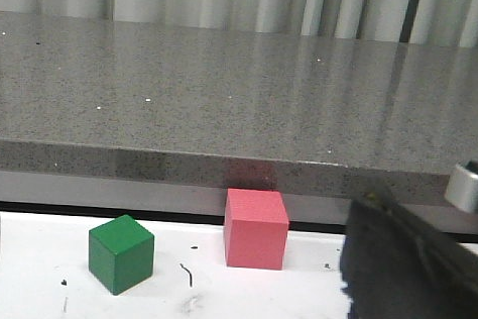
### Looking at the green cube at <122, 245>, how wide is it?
In reality, the green cube at <122, 245> is 75 mm wide.

